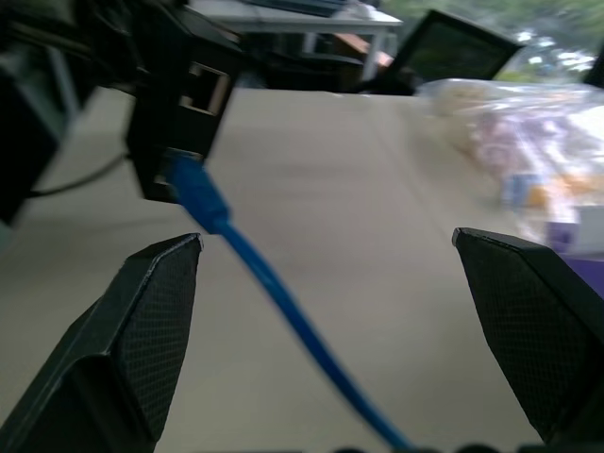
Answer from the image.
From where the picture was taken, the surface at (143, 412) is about 6 centimeters away.
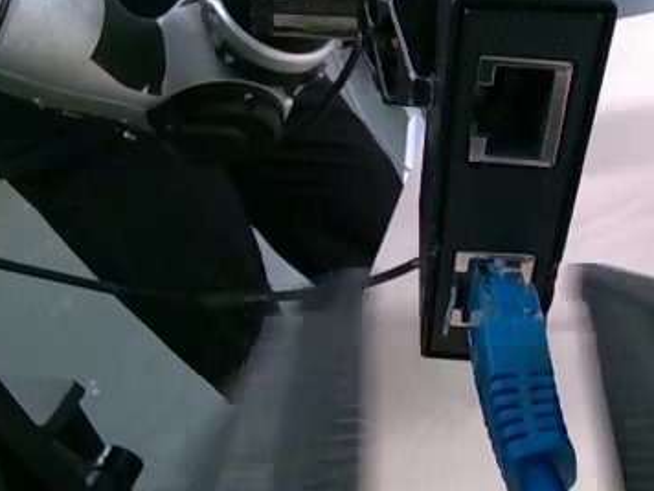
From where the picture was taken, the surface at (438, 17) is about 11 centimeters away.
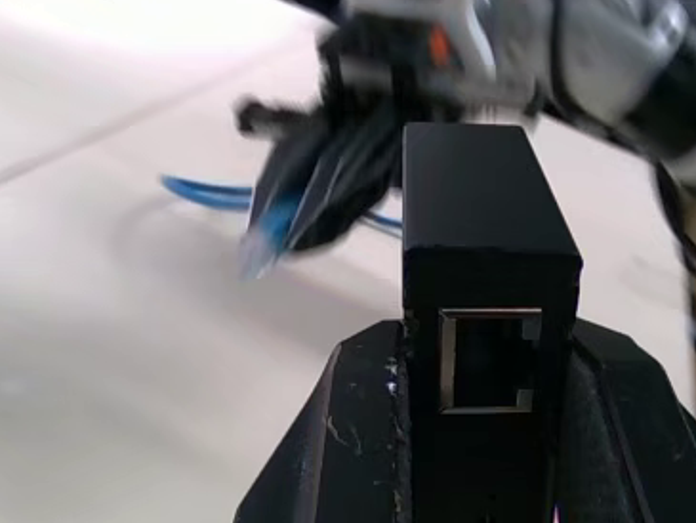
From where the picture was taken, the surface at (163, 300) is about 34 centimeters away.
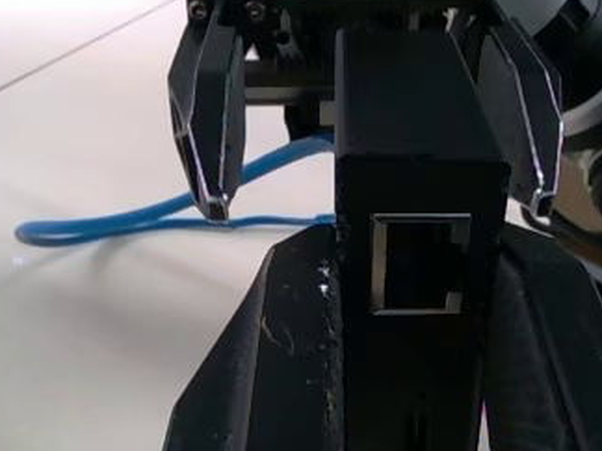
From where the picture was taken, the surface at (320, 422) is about 6 centimeters away.
